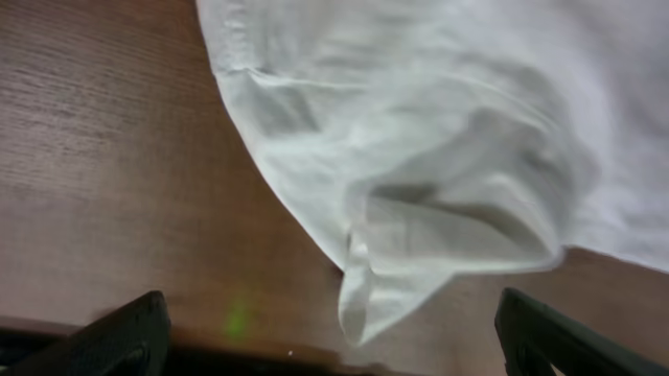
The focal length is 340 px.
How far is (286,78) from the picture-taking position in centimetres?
14.2

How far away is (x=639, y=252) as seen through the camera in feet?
0.664

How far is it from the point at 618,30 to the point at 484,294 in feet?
0.524

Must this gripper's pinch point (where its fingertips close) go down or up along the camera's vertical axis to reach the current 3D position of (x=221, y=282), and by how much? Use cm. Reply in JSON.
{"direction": "down", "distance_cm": 2.5}

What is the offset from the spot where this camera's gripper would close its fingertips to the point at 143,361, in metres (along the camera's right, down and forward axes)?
(-0.047, 0.009, -0.012)

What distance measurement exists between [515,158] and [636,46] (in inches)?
2.43

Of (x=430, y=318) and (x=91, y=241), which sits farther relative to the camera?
(x=430, y=318)

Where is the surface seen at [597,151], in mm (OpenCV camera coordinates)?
(127, -18, 164)

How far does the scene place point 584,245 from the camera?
198 mm

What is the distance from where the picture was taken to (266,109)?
0.150m

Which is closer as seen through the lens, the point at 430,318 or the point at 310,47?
the point at 310,47

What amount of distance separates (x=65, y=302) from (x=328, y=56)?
9.17 inches

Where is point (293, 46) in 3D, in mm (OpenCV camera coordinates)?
(-17, -57, 135)

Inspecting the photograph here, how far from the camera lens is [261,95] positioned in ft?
0.479

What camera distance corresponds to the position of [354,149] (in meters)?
0.162

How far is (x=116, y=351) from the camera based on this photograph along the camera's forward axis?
2.88 inches

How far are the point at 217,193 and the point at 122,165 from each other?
46 mm

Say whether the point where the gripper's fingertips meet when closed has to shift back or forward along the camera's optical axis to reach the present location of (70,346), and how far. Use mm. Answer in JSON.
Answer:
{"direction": "back", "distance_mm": 31}

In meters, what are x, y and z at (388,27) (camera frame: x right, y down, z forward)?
(0.020, -0.063, 0.132)

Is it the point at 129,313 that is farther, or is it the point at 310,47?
the point at 310,47

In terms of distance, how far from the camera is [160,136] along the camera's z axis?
156 mm

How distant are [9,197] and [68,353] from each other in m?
0.165

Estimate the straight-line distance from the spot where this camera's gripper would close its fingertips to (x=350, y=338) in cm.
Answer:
17.1

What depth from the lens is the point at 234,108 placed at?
0.149 metres

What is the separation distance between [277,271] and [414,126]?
0.118 meters

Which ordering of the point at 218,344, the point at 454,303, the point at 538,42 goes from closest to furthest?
the point at 538,42, the point at 454,303, the point at 218,344

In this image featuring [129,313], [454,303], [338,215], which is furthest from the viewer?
[454,303]
